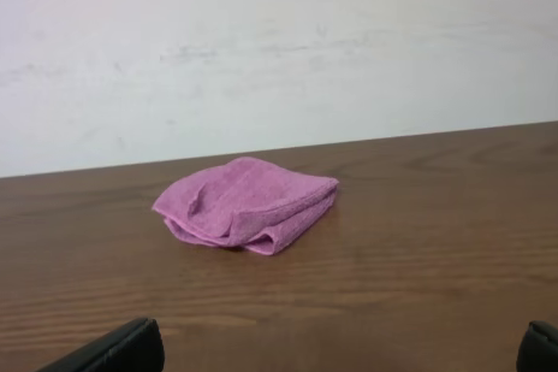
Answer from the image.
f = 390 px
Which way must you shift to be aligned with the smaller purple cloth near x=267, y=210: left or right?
left
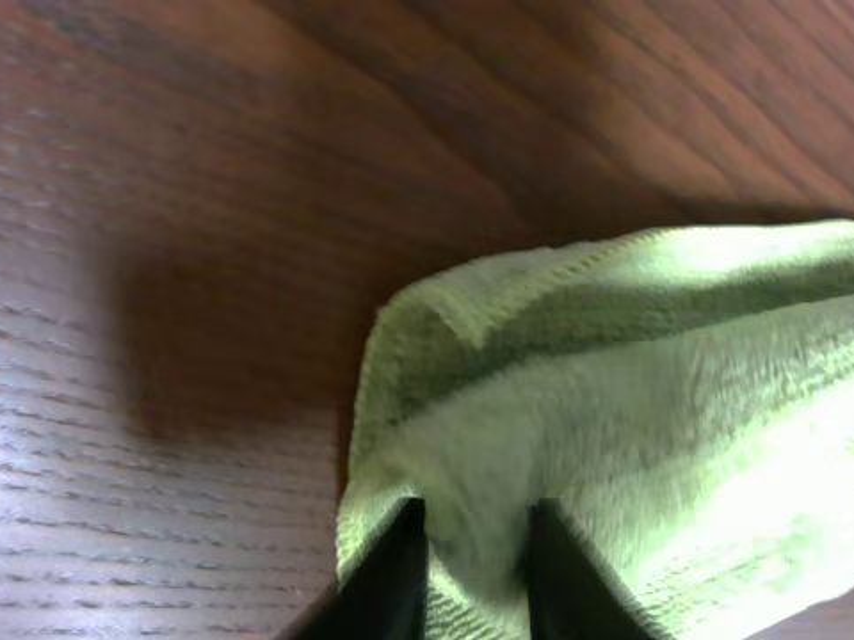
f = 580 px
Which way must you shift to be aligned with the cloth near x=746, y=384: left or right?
right
